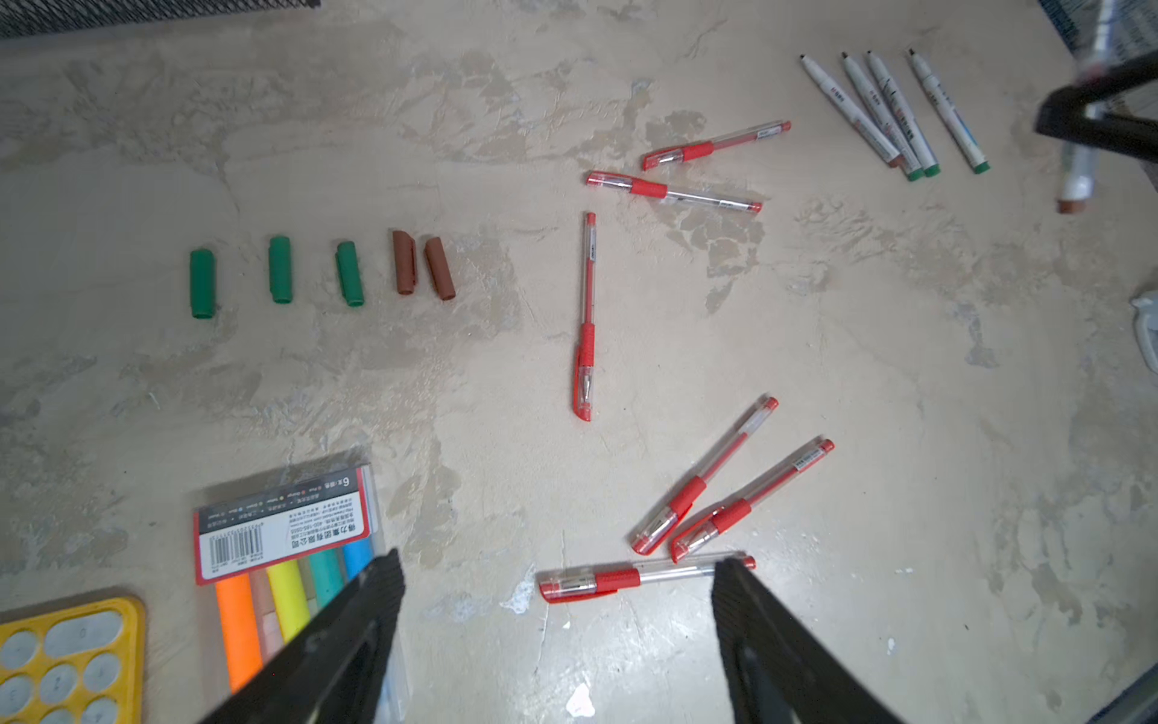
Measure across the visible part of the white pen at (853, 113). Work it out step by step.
True span ≈ 13.1 cm
Endpoints: (801, 55), (899, 164)
Span in the image = √((899 - 801)² + (164 - 55)²) = 147 px
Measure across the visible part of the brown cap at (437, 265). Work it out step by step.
True span ≈ 4.3 cm
Endpoints: (430, 239), (448, 299)
Span in the image = √((448 - 430)² + (299 - 239)²) = 63 px
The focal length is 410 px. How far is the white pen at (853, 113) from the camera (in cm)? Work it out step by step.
Depth = focal length · true span / span in the image = 410 · 13.1 / 147 = 36.5 cm
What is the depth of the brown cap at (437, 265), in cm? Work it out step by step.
Depth = focal length · true span / span in the image = 410 · 4.3 / 63 = 28.0 cm
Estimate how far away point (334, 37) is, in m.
0.322
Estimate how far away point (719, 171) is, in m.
0.346
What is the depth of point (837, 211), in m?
0.354
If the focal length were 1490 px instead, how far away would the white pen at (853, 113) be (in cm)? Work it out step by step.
Depth = focal length · true span / span in the image = 1490 · 13.1 / 147 = 132.8 cm
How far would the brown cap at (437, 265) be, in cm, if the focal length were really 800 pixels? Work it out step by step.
Depth = focal length · true span / span in the image = 800 · 4.3 / 63 = 54.6 cm
